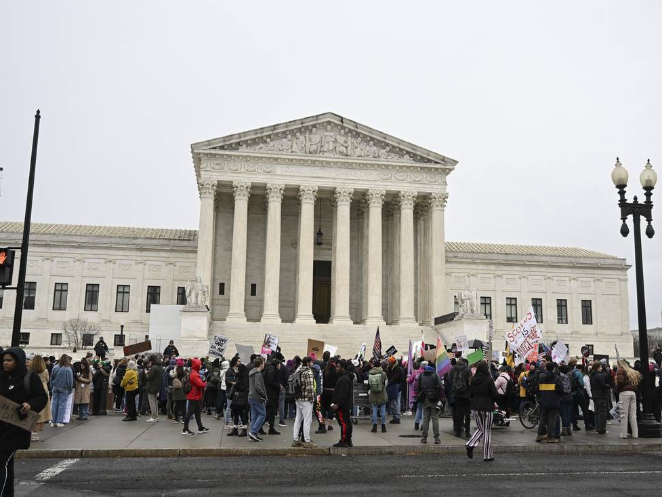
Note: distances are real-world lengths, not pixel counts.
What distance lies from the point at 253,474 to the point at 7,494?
4.61m

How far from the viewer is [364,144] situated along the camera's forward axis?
4920cm

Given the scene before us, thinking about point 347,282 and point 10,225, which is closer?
point 347,282

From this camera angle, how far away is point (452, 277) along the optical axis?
200ft

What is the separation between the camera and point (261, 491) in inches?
419

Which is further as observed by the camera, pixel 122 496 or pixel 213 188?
pixel 213 188

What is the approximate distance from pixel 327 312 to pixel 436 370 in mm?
36797

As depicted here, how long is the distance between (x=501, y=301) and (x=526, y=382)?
42.6 meters

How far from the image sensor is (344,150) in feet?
161

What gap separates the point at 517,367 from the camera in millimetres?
21765

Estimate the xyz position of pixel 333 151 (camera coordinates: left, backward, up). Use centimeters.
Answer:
(-20, -4884, 685)

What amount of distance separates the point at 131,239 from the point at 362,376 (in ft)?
132

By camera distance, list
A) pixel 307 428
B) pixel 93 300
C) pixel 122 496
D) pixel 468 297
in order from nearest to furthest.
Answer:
pixel 122 496
pixel 307 428
pixel 468 297
pixel 93 300

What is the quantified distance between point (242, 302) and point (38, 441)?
1199 inches

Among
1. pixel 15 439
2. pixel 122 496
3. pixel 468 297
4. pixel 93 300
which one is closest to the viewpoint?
pixel 15 439

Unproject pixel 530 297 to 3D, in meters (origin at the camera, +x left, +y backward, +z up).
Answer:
(-18.01, -61.96, -4.39)

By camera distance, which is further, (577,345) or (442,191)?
(577,345)

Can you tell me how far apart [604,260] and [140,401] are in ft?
169

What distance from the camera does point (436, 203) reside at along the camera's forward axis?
48945 mm

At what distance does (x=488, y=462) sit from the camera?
13.8 m

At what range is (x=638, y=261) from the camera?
18.0m

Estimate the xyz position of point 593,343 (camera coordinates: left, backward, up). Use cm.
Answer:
(-2373, -6201, -856)

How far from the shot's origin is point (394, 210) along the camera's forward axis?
5187cm
